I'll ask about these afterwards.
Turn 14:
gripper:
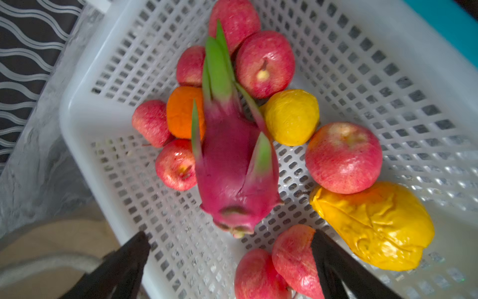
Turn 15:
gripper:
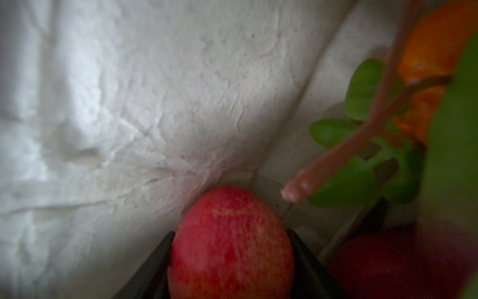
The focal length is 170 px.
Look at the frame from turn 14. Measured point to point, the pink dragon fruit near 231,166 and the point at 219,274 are 146 mm apart.
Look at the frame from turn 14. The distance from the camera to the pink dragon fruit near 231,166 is 136 mm.
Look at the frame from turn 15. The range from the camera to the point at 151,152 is 64 mm.
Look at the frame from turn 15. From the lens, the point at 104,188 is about 66 mm away.
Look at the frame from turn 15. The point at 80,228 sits 72 mm from the camera.
